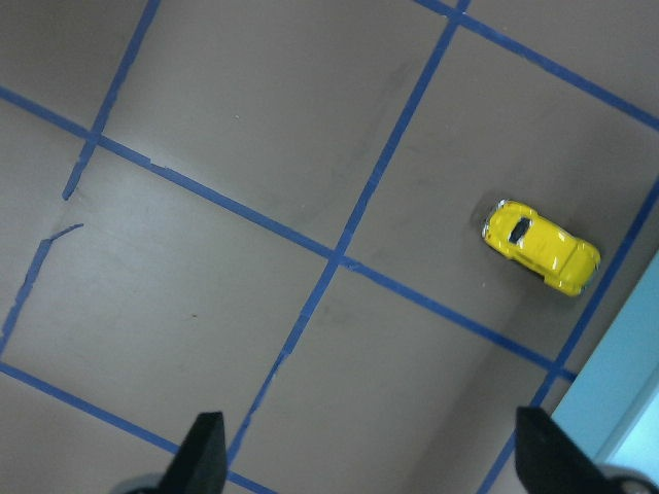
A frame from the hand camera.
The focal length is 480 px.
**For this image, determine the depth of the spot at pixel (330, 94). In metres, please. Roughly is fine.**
The depth is 0.43m.

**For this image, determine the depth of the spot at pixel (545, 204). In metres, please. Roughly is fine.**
The depth is 0.45m.

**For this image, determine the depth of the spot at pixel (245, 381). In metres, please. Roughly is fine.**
The depth is 0.46m.

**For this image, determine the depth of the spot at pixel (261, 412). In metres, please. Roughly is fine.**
The depth is 0.47m.

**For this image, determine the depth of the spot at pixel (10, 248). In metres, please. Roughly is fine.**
The depth is 0.45m.

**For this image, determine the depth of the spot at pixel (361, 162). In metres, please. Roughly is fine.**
The depth is 0.44m.

